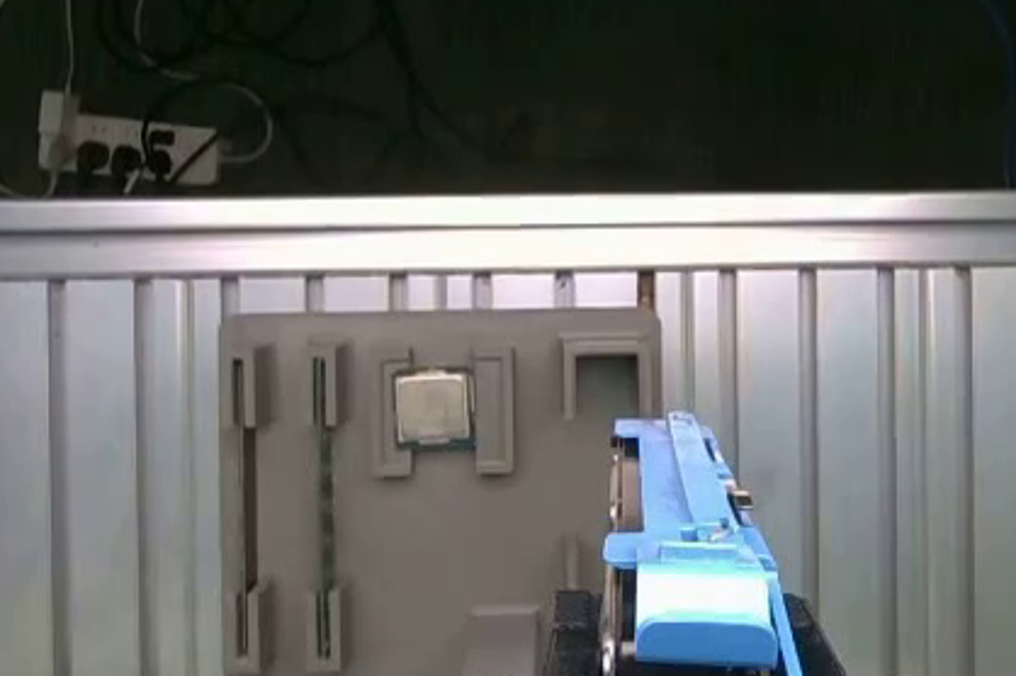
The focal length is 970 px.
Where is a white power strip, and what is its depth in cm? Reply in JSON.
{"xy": [115, 147], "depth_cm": 124.7}
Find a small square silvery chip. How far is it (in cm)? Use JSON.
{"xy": [431, 407], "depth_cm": 44.2}
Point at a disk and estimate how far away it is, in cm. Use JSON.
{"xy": [686, 548], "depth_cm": 13.9}
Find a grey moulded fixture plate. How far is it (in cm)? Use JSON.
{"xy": [419, 565], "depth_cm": 45.1}
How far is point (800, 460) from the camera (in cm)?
47.2
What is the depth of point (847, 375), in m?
0.47
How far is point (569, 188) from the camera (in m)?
1.28
